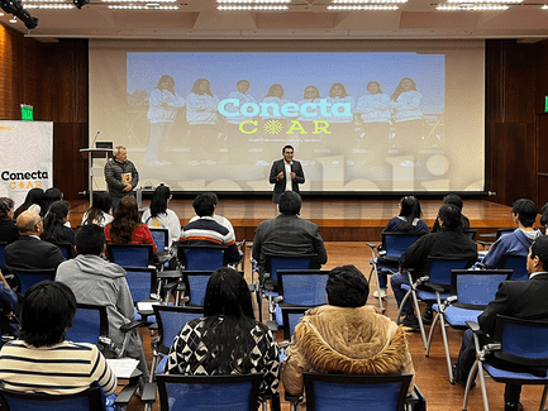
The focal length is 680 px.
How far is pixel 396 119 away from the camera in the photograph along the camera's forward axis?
14.9 m

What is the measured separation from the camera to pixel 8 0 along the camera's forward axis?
278 inches

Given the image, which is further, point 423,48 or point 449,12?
point 423,48

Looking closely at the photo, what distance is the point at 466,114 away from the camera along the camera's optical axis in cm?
1516

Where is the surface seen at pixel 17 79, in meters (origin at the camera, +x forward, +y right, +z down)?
(12.74, -4.89, -2.41)

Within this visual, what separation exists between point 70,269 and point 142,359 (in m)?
0.72

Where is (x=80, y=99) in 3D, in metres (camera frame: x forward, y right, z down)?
(14.66, -4.22, -2.32)

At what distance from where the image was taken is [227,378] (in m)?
2.60

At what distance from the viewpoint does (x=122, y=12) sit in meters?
11.7

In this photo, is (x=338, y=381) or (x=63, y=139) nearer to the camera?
(x=338, y=381)

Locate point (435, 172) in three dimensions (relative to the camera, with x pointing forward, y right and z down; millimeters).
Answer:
(15149, 3516, -716)

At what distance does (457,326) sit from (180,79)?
1096 cm

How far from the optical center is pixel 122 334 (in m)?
3.92

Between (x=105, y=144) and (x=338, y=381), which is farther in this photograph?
(x=105, y=144)

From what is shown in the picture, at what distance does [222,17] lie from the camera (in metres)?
11.7

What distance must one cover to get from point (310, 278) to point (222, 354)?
6.16ft

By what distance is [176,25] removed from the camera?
1224 cm

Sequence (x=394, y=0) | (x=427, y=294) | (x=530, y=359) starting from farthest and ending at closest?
(x=394, y=0)
(x=427, y=294)
(x=530, y=359)

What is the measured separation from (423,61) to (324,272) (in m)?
11.2

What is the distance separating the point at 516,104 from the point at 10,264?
13171 millimetres

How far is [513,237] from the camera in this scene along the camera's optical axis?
5626mm

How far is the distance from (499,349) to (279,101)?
442 inches

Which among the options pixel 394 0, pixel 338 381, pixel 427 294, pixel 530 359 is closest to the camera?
pixel 338 381
